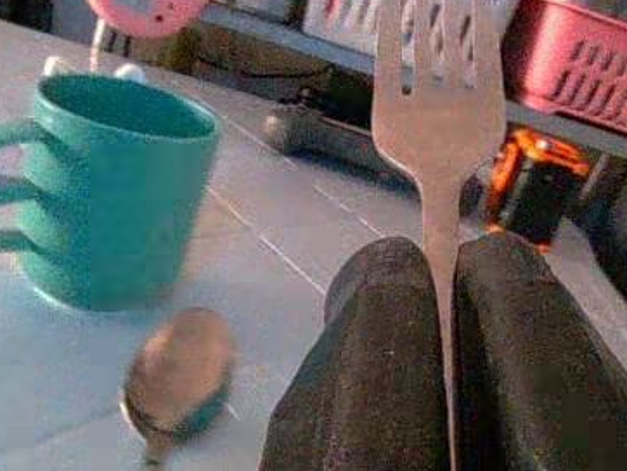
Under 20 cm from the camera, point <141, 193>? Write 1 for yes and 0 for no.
0
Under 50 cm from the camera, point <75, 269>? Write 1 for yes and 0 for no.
1
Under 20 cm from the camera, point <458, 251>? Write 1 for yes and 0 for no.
1
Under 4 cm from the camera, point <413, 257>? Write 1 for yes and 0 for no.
0
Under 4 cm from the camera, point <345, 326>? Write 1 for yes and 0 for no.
0
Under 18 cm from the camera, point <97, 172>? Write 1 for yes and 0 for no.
0
